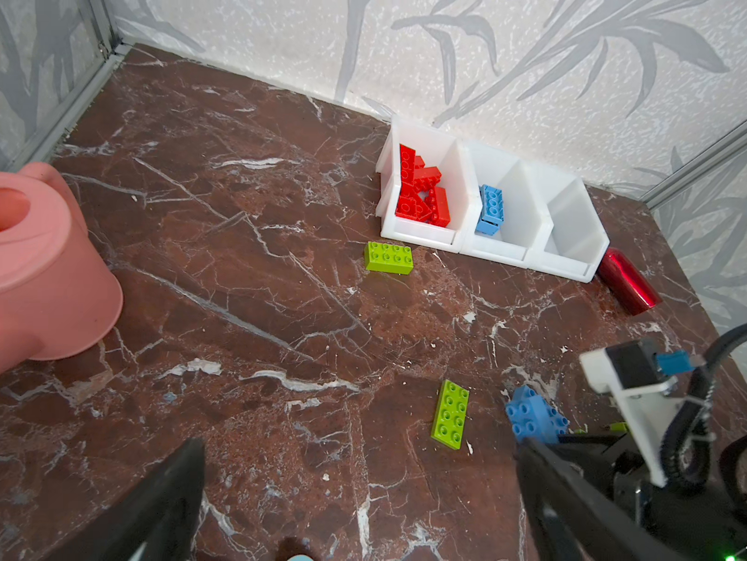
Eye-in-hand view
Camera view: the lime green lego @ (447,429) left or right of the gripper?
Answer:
right
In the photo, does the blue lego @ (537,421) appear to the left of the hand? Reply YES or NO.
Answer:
NO.
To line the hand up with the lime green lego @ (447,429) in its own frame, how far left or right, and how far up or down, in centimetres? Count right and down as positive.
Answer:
[9.8, 20.3]
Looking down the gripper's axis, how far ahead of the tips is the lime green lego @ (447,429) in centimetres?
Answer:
17.6
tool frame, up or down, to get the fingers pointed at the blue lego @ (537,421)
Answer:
down
